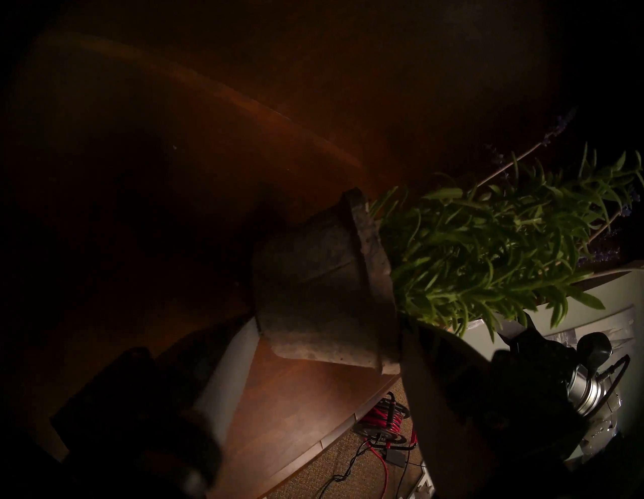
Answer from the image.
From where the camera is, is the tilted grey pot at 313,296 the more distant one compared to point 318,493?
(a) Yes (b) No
b
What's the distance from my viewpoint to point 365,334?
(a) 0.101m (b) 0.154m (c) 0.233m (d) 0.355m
a
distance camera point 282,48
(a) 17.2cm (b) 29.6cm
a
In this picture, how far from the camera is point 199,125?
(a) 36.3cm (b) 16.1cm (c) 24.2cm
b
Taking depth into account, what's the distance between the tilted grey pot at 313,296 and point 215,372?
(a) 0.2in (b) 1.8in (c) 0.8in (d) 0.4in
b
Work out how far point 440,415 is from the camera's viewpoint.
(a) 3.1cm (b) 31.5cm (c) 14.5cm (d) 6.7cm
d
